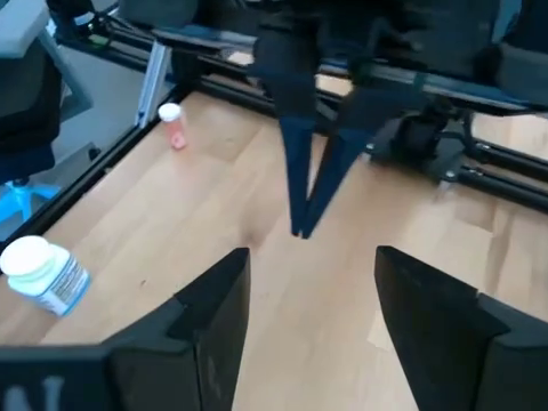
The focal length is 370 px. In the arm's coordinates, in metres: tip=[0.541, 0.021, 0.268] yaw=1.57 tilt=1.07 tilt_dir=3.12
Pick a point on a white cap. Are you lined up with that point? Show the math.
White cap: at (26, 255)
Where the gripper would land if it went straight down: below the image
Offset right in the image ≈ -0.229 m
Offset up in the image ≈ 0.117 m
Image right, in the arm's axes = (cos(yaw), sin(yaw)) = (cos(1.57), sin(1.57)) = (0.001, 1.000)
Image up, in the arm's axes = (-sin(yaw), cos(yaw)) = (-1.000, 0.001)
Move = offset right × image right + offset up × image up = -0.229 × (0.001, 1.000) + 0.117 × (-1.000, 0.001) = (-0.117, -0.229) m
Goal = tip + move = (0.541, 0.021) + (-0.117, -0.229) = (0.424, -0.208) m
Distance to move = √((-0.117)² + (-0.229)²) = 0.257 m
Lined up (within 0.02 m)? 0.257 ≥ 0.02, so no
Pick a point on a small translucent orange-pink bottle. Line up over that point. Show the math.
Small translucent orange-pink bottle: at (168, 112)
Where the gripper would land if it went straight down: below the image
Offset right in the image ≈ -0.149 m
Offset up in the image ≈ 0.335 m
Image right, in the arm's axes = (cos(yaw), sin(yaw)) = (cos(1.57), sin(1.57)) = (0.001, 1.000)
Image up, in the arm's axes = (-sin(yaw), cos(yaw)) = (-1.000, 0.001)
Move = offset right × image right + offset up × image up = -0.149 × (0.001, 1.000) + 0.335 × (-1.000, 0.001) = (-0.335, -0.149) m
Goal = tip + move = (0.541, 0.021) + (-0.335, -0.149) = (0.206, -0.128) m
Distance to move = √((-0.335)² + (-0.149)²) = 0.367 m
Lined up to begin with (within 0.02 m)? 0.367 ≥ 0.02, so no
